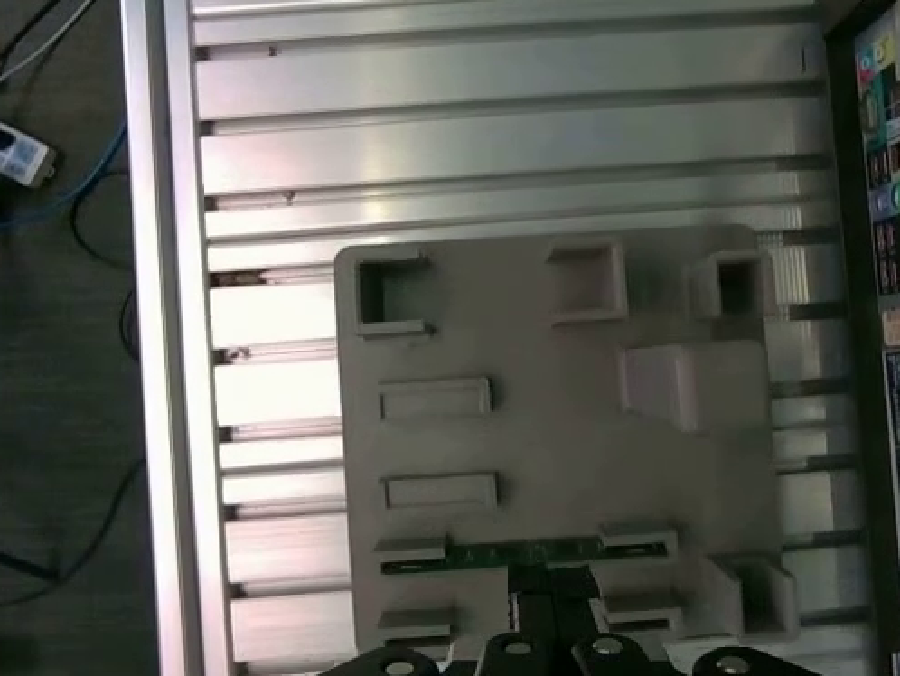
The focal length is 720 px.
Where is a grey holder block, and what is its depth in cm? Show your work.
Location: (750, 593)
Opposite edges: (708, 598), (796, 595)
Apparent size = √((796 - 708)² + (598 - 595)²) = 88 px
Actual size ≈ 4.2 cm
Distance = focal length × actual size / apparent size = 720 × 4.2 / 88 = 34.4 cm
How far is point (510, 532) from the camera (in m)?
0.358
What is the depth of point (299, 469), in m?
0.365
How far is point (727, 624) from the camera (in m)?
0.336
